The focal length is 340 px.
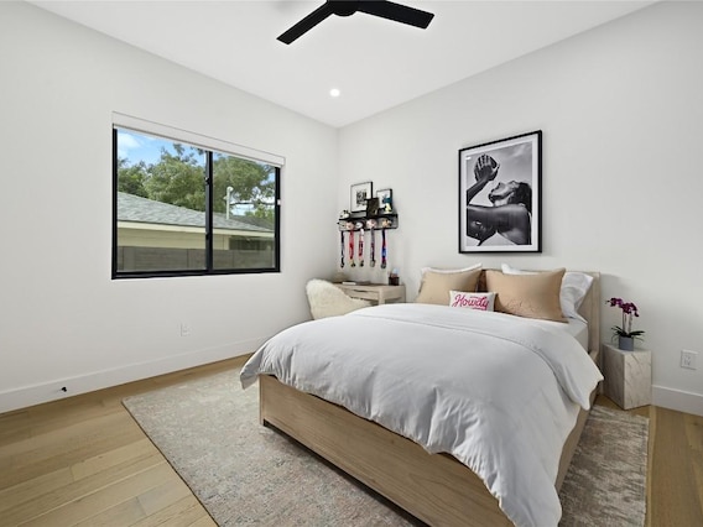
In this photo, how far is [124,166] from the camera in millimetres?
2893

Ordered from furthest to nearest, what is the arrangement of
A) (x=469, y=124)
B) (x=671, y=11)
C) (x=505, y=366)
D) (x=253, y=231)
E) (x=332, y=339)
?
(x=253, y=231) → (x=469, y=124) → (x=671, y=11) → (x=332, y=339) → (x=505, y=366)

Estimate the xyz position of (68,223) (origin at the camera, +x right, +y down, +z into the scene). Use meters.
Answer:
(-2.05, -0.29, 2.53)

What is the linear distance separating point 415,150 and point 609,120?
5.65 ft

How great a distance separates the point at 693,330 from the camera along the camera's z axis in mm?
2125

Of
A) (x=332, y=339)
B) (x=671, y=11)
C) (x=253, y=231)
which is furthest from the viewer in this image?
(x=253, y=231)

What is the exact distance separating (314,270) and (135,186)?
203 centimetres

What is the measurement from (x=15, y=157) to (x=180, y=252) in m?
1.26

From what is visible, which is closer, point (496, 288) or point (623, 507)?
point (623, 507)

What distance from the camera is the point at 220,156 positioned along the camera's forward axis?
3479 mm

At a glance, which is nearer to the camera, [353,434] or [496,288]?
[353,434]

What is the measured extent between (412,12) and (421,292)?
2.01 meters

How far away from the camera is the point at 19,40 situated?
2338 millimetres

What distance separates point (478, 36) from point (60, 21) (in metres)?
3.07

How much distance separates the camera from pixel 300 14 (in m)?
2.42

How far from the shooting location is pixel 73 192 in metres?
2.55

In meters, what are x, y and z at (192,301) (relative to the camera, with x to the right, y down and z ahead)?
(-1.47, 0.35, 3.19)

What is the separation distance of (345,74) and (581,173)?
2.21 metres

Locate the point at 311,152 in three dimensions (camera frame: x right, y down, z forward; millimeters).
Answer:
(-489, -1365, 4178)

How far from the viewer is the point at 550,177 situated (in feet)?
8.84

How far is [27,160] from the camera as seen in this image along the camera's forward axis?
2372 mm

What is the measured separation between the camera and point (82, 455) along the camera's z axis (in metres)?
1.81

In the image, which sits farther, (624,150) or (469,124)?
(469,124)
